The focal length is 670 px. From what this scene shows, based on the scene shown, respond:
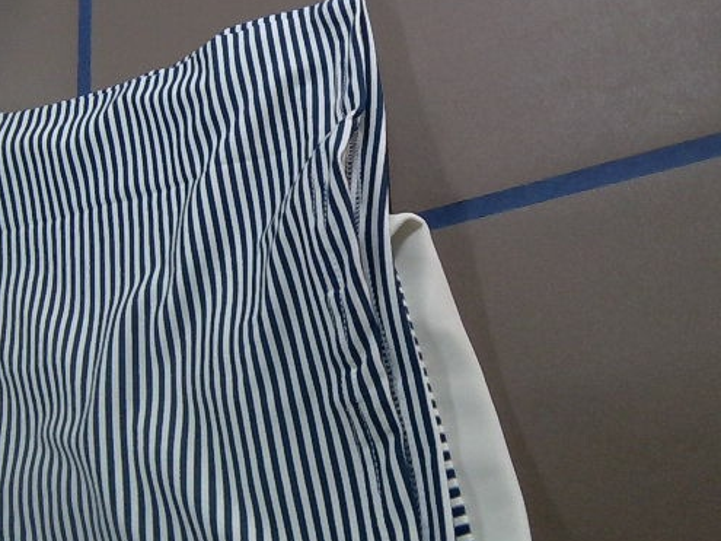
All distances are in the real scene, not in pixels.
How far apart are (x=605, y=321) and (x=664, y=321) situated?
0.02m

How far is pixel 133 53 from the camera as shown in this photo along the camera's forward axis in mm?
395

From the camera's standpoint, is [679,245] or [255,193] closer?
[679,245]

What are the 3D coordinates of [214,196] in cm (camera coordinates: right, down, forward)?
(-7.2, -3.7, 33.0)

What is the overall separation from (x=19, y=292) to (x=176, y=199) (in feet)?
0.34

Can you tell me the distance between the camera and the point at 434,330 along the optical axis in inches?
10.92

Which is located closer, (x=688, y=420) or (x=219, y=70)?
(x=688, y=420)

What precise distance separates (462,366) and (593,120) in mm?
120

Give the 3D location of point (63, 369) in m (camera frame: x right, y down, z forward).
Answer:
(-0.147, 0.049, 0.332)

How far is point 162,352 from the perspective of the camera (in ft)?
1.06

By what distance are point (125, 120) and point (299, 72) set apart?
0.10 metres

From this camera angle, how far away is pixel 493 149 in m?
0.30

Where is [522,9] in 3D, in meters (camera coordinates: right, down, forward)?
(0.076, -0.123, 0.316)

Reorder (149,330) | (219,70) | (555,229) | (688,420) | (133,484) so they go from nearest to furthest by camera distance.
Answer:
(688,420)
(555,229)
(133,484)
(149,330)
(219,70)

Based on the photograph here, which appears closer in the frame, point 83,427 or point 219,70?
point 83,427

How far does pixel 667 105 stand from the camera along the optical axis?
0.28m

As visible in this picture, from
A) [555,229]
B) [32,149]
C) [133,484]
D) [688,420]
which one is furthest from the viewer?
[32,149]

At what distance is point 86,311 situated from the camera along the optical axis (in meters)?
0.34

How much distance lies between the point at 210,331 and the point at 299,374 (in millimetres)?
53

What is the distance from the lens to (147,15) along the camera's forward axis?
1.310ft

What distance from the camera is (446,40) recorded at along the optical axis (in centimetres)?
32.5

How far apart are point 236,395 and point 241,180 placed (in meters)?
0.10

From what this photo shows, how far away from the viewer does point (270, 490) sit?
281 mm
